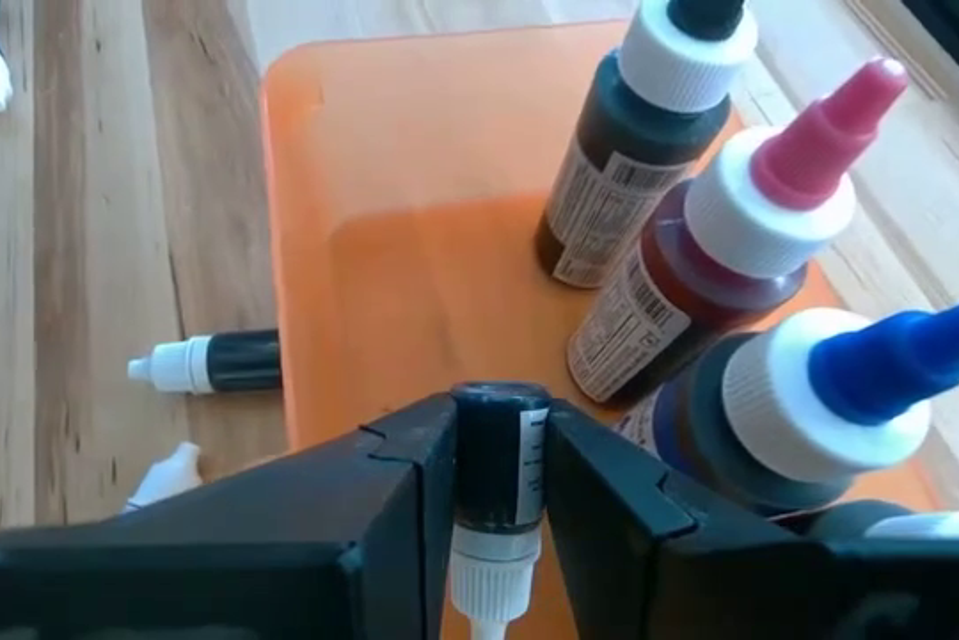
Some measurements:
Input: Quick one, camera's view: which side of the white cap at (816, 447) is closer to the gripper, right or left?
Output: left
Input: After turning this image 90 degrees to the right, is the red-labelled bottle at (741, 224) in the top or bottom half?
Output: bottom
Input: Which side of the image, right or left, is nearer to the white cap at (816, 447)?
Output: right
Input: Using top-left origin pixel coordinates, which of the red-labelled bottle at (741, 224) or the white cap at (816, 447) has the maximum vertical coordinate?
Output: the white cap
